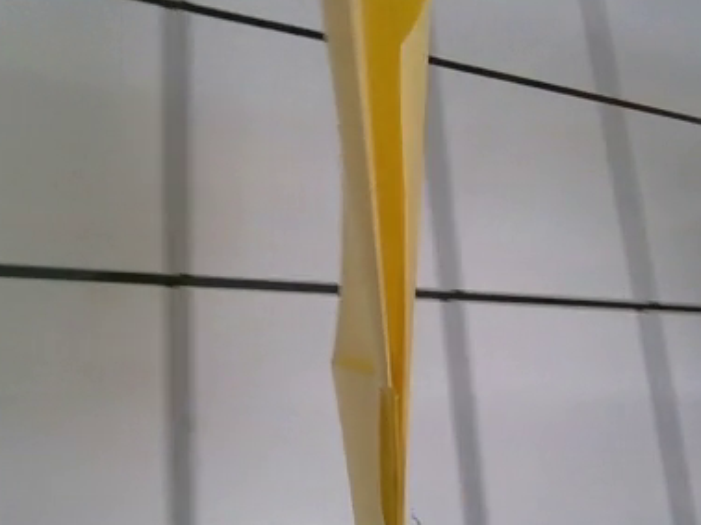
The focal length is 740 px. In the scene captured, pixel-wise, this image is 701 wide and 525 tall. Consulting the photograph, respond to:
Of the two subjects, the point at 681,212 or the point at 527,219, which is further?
the point at 681,212

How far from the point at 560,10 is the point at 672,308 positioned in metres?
0.15

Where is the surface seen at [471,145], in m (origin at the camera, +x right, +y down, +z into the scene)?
(0.049, -0.047, 0.297)

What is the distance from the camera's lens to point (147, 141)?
0.787ft

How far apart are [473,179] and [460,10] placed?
7.9 cm

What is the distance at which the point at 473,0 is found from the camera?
32.3 centimetres

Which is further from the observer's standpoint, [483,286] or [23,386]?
[483,286]

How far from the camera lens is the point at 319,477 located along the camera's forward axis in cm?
22.7

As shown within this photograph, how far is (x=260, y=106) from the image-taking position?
26.2 centimetres

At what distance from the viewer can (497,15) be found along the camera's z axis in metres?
0.33

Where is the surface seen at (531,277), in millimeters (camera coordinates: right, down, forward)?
(72, 6, 289)

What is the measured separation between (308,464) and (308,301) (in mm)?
53

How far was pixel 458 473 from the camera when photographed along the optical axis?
0.25 m

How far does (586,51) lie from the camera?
1.136ft

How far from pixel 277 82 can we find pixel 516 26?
12.5cm

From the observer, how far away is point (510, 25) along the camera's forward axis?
329 millimetres

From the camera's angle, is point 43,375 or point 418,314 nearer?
point 43,375
